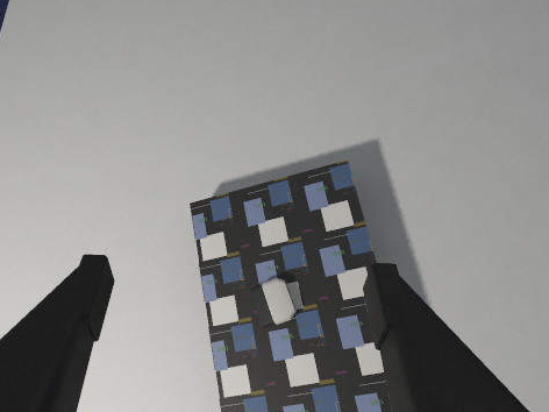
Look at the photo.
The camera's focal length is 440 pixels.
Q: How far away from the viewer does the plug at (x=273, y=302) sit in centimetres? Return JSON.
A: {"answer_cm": 37.7}
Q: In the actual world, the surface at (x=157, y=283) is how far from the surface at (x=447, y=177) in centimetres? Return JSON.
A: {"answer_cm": 29.9}
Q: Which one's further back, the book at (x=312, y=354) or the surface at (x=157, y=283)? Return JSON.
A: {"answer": "surface at (x=157, y=283)"}
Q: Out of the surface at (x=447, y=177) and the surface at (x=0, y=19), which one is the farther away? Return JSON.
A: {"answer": "surface at (x=0, y=19)"}
